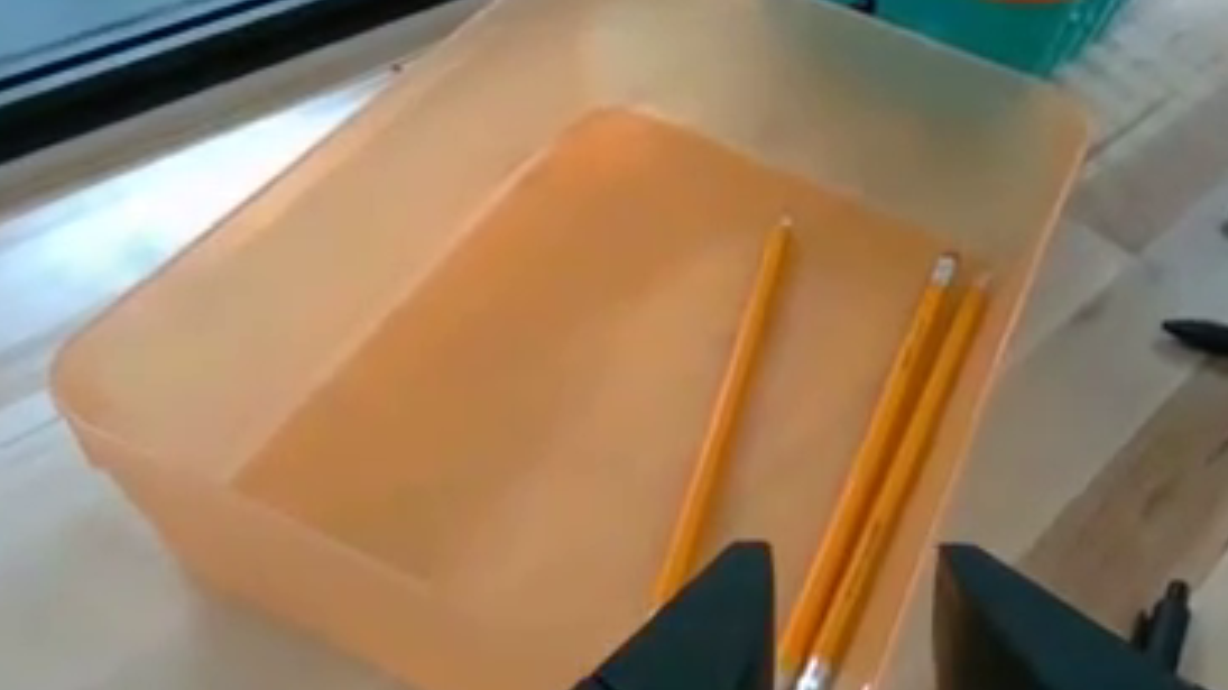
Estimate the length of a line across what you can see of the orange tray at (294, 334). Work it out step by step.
Actual size ~ 21.0 cm
Edges: (242, 202), (960, 473)
Size in pixels = sqrt((960 - 242)**2 + (473 - 202)**2) = 767 px
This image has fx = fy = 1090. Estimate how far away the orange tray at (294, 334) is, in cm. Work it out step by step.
Depth = focal length * actual size / size in pixels = 1090 * 21.0 / 767 = 29.8 cm
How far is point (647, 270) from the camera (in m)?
0.368
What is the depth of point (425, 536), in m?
0.292
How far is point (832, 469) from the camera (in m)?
0.328
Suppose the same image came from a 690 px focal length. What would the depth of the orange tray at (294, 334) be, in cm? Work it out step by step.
Depth = focal length * actual size / size in pixels = 690 * 21.0 / 767 = 18.9 cm
